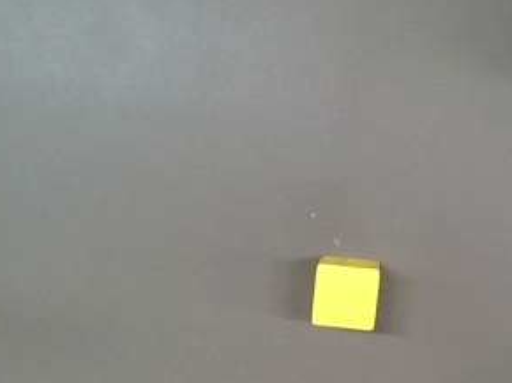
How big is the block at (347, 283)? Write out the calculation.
True size ≈ 5.7 cm
Edge pixels: (342, 329), (350, 257)
Size in the image = √((350 − 342)² + (329 − 257)²) = 72 px
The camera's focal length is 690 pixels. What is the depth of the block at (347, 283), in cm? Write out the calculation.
Depth = focal length × true size / size in the image = 690 × 5.7 / 72 = 54.6 cm
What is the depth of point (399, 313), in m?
0.583
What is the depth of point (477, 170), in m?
0.566
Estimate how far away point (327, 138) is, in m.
0.566
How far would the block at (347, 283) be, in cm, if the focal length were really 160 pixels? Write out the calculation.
Depth = focal length × true size / size in the image = 160 × 5.7 / 72 = 12.7 cm
